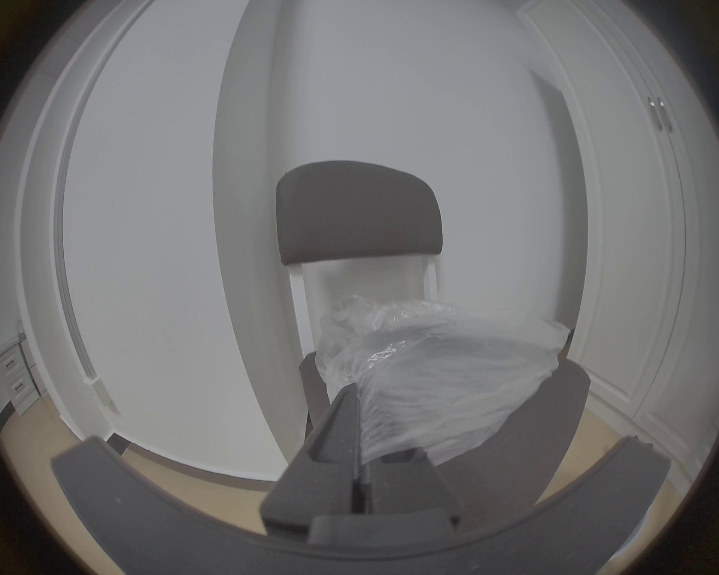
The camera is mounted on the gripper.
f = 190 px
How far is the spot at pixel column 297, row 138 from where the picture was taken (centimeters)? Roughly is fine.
I'd estimate 45 centimeters.

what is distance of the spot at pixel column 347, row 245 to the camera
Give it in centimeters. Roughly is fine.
The camera is 36 centimeters from the spot at pixel column 347, row 245.

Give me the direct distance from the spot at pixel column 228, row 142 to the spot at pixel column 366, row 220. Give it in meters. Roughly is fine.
My estimate is 0.29 meters.

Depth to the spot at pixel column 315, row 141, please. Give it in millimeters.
Estimated at 457 millimeters.

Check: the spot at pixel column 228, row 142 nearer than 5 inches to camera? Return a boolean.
false

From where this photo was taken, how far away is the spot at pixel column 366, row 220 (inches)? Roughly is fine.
The depth is 15 inches.

